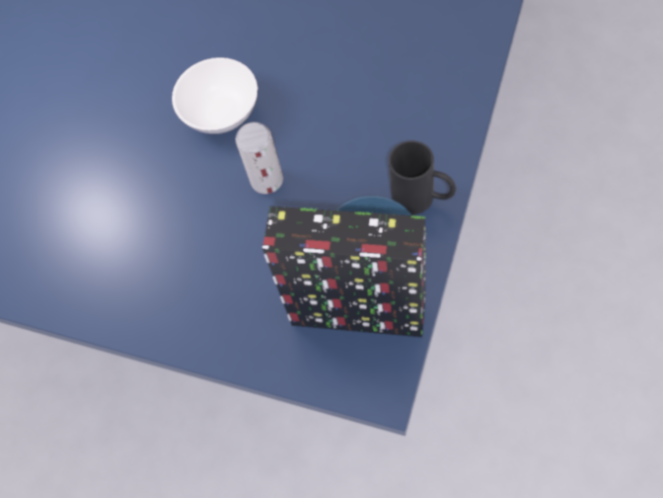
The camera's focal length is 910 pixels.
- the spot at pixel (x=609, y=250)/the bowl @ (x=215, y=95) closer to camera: The bowl @ (x=215, y=95).
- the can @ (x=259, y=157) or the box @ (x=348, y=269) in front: The box.
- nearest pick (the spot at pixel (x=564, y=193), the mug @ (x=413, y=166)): The mug @ (x=413, y=166).
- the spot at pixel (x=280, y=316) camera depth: 1.4 m.
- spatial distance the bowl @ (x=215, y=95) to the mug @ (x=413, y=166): 0.4 m.
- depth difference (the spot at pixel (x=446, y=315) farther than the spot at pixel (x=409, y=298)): 0.8 m.
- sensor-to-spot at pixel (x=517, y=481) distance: 1.8 m.
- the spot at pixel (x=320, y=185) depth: 1.5 m.
